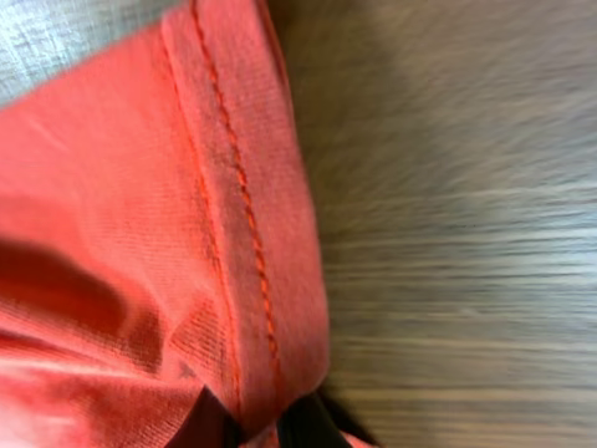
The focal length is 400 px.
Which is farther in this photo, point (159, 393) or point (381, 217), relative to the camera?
point (159, 393)

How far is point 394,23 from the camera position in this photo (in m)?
0.07

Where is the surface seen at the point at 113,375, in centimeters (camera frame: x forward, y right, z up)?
(10.7, -5.1, -4.2)

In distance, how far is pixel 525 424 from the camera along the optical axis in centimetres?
10.9

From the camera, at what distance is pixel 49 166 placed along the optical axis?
0.08 metres

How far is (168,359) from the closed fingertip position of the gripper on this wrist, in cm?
2.4

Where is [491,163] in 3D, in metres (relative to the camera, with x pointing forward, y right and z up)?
(0.077, 0.035, 0.011)

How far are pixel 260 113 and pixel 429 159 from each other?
33mm

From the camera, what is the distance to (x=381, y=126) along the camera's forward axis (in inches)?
2.98

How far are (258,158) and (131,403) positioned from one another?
0.09 meters

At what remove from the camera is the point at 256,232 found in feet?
0.25

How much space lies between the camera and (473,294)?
91 millimetres

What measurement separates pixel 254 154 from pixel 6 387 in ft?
0.38

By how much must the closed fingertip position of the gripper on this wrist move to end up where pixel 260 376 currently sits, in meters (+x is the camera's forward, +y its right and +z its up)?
(-0.016, 0.001, 0.005)

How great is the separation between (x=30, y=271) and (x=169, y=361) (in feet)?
0.14

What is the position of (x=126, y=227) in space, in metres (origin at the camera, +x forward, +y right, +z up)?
(0.085, -0.037, -0.001)

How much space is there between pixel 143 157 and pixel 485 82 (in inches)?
2.51

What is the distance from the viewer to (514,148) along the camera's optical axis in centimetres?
7.5

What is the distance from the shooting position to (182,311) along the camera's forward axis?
0.289 ft

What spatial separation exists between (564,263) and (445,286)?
0.02 meters

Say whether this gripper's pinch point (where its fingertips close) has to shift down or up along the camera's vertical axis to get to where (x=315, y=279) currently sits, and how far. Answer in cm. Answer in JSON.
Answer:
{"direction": "up", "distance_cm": 2.4}

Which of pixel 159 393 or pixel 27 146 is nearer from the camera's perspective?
pixel 27 146

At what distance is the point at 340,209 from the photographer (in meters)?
0.09

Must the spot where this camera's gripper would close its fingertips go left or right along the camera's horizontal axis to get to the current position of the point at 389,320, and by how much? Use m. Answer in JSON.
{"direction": "right", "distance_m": 0.030}
